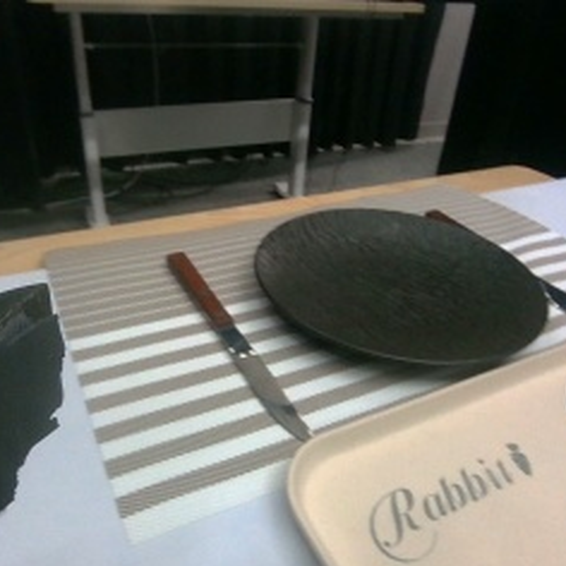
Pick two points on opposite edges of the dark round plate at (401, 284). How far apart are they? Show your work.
True size ≈ 20.0 cm
Edges: (255, 274), (545, 299)
Apparent size = √((545 - 255)² + (299 - 274)²) = 291 px
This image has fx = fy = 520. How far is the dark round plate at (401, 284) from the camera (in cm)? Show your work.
Depth = focal length × true size / apparent size = 520 × 20.0 / 291 = 35.7 cm
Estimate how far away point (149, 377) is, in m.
0.301
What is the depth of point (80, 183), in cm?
207.5
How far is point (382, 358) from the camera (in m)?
0.294
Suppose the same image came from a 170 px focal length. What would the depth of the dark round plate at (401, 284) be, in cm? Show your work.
Depth = focal length × true size / apparent size = 170 × 20.0 / 291 = 11.7 cm
